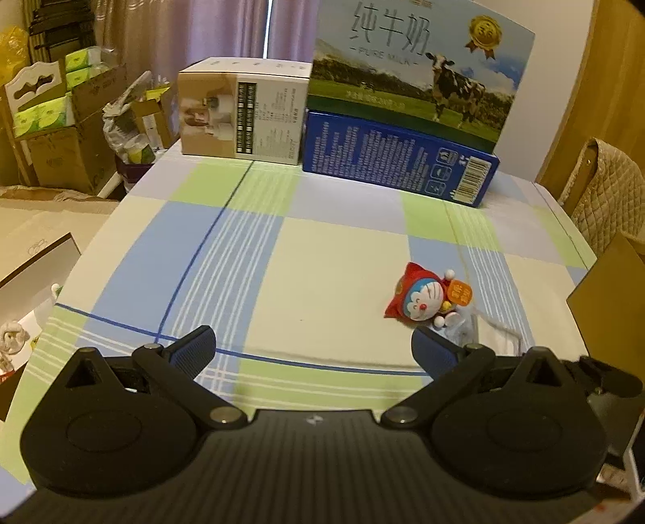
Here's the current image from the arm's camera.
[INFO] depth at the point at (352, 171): 41.0 centimetres
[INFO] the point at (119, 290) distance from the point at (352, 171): 32.9 centimetres
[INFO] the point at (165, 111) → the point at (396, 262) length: 86.2 centimetres
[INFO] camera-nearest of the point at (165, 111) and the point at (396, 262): The point at (396, 262)
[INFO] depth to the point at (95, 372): 6.8 centimetres
